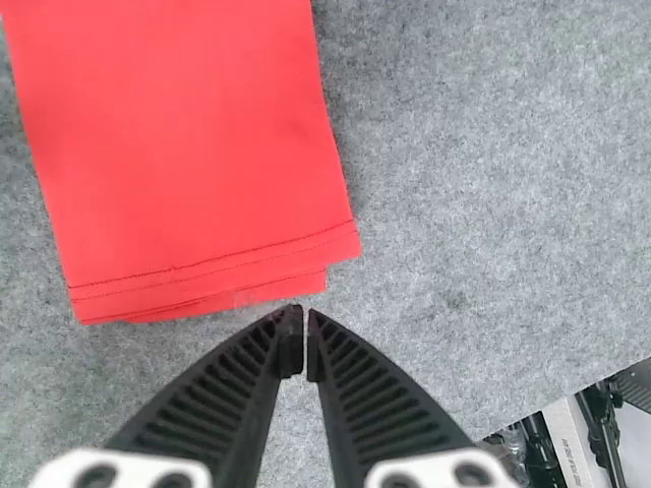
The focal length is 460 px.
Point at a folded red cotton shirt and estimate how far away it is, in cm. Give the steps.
Location: (173, 141)
Opposite edges: (36, 171), (327, 112)
Span in the image = √((327 − 36)² + (171 − 112)²) = 297 px
Actual span ≈ 14.5 cm
Distance = focal length × actual span / span in the image = 460 × 14.5 / 297 = 22.5 cm
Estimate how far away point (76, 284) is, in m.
0.234
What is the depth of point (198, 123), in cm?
23.0
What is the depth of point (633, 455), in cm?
102.8
